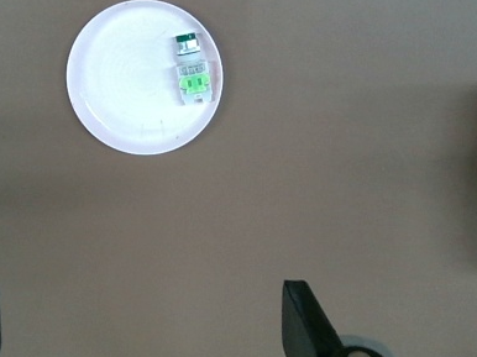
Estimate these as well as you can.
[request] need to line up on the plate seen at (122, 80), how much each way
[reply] Left 0.053 m, up 0.062 m
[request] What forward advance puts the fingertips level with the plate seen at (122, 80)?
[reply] About 0.426 m
